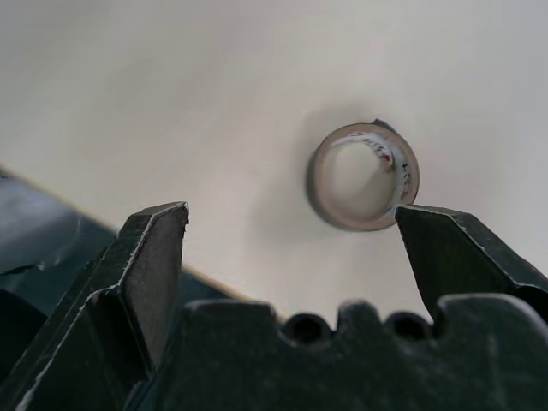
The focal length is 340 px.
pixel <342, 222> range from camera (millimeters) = 159
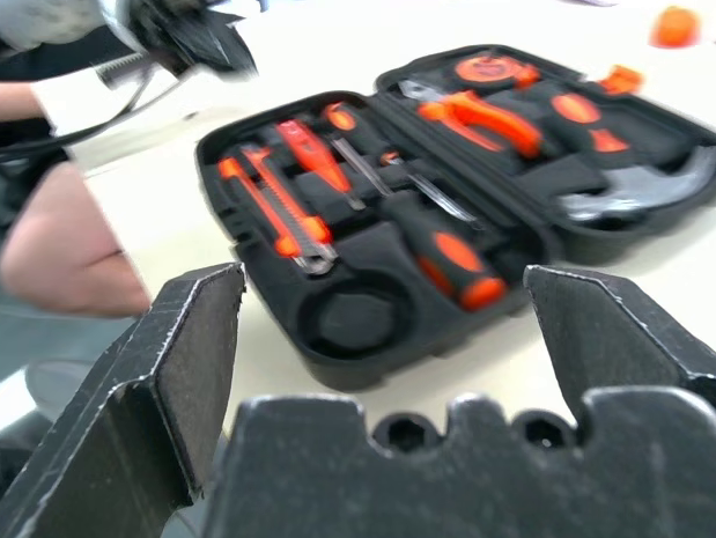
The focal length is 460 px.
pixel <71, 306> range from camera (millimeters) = 790
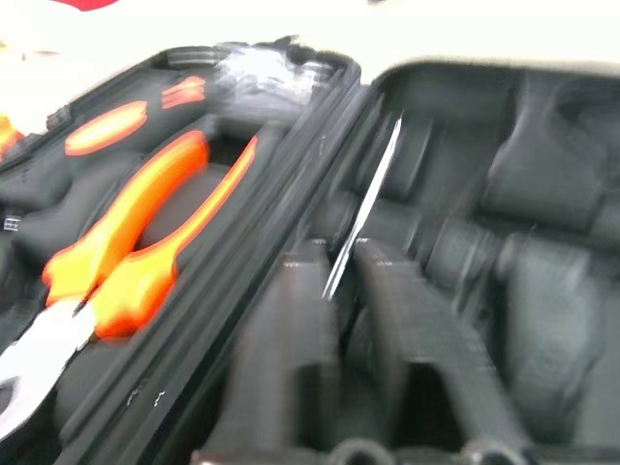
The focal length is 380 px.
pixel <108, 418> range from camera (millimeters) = 82
